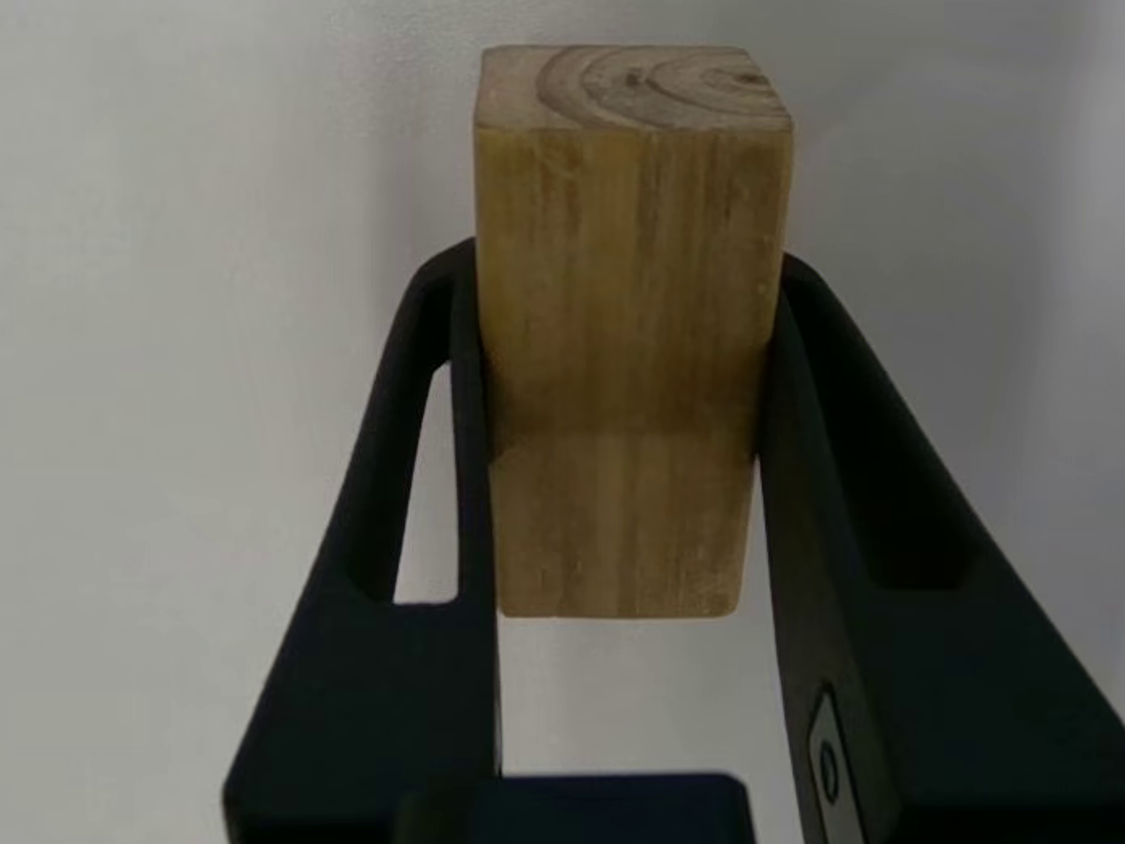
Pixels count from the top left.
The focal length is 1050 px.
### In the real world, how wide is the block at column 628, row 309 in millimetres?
30 mm

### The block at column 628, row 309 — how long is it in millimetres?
66 mm

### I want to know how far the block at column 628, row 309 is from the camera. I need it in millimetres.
105 mm

